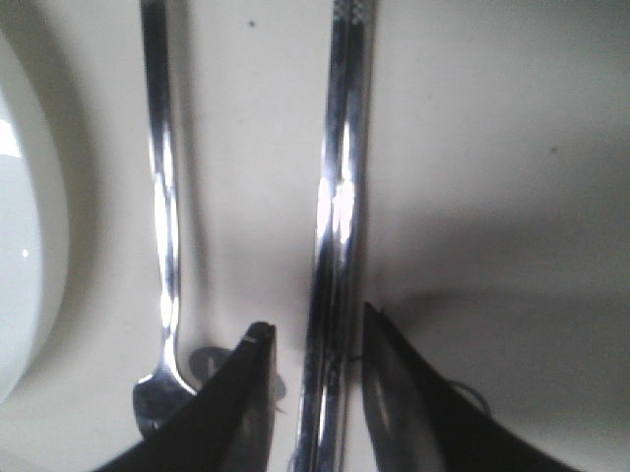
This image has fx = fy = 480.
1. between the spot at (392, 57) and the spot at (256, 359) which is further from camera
Of the pair the spot at (392, 57) and the spot at (256, 359), the one farther out is the spot at (392, 57).
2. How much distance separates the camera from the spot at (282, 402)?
The photo places the spot at (282, 402) at a depth of 0.146m.
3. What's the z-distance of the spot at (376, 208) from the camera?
The spot at (376, 208) is at a depth of 0.124m.
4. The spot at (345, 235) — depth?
The spot at (345, 235) has a depth from the camera of 0.127m.
